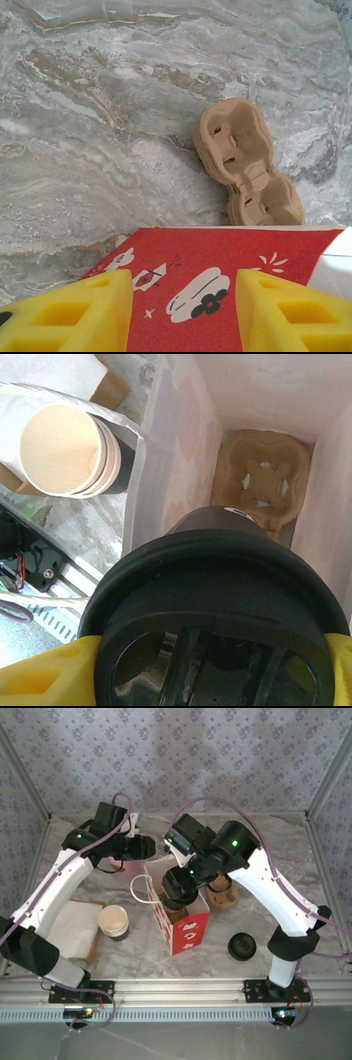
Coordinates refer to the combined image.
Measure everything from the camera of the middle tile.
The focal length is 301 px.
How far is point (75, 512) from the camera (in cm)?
44.1
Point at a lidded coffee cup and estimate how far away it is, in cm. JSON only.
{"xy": [216, 608], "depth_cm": 7.1}
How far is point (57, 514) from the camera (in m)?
0.45
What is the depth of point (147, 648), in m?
0.08
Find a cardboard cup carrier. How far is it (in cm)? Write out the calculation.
Position in the image: (266, 488)
Opposite edges: (216, 473), (305, 492)
Size in pixels = sqrt((305 - 216)^2 + (492 - 473)^2) = 91 px
Real size ≈ 10.8 cm
Depth = focal length * real size / size in pixels = 301 * 10.8 / 91 = 35.7 cm
